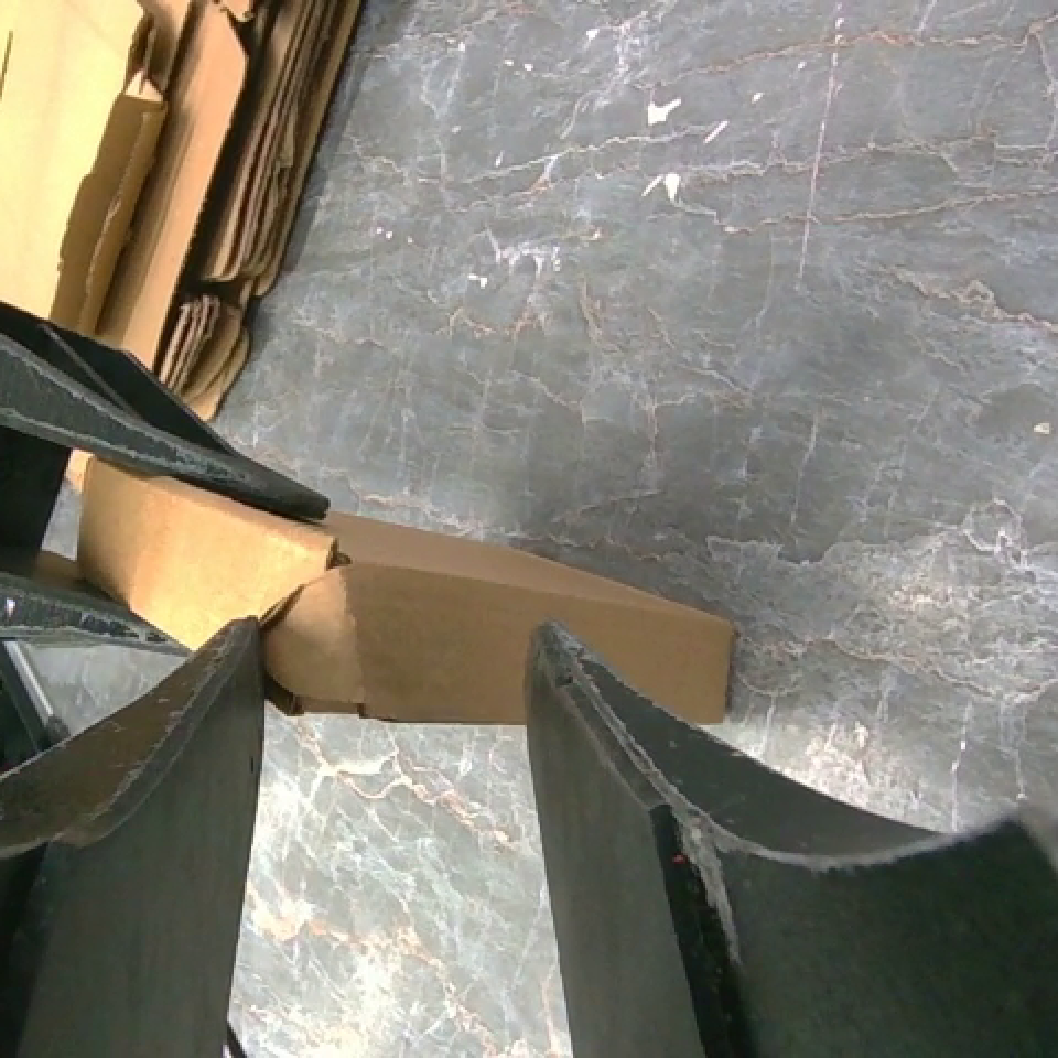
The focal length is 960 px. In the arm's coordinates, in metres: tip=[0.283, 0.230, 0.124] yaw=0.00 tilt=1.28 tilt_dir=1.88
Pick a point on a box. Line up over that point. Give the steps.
Box: pixel (400, 611)
Spot straight below the gripper: (395, 639)
Error right in the picture ≈ -0.001 m
Error up in the picture ≈ 0.005 m
Picture right, in the arm's axes = (cos(yaw), sin(yaw)) = (cos(0.00), sin(0.00)) = (1.000, 0.000)
Picture up, in the arm's axes = (-sin(yaw), cos(yaw)) = (0.000, 1.000)
Move = error right × picture right + error up × picture up = -0.001 × (1.000, 0.000) + 0.005 × (0.000, 1.000) = (-0.001, 0.005) m
New position = tip + move = (0.283, 0.230) + (-0.001, 0.005) = (0.282, 0.235) m
Length of the move = √((-0.001)² + 0.005²) = 0.005 m
Already lined up (within 0.02 m)? 0.005 < 0.02, so yes
